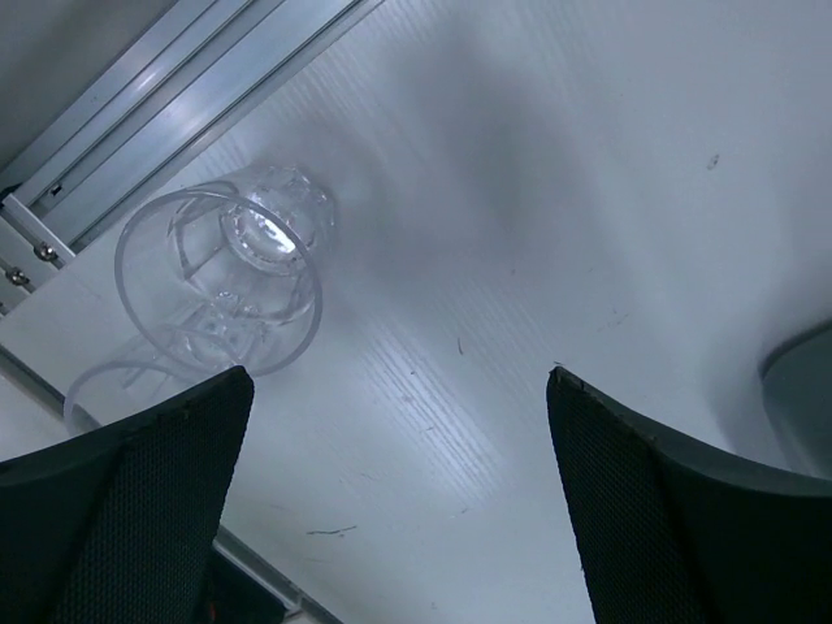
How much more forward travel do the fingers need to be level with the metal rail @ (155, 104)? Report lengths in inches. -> 6.9 inches
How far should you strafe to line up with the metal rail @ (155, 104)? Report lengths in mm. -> left: 135 millimetres
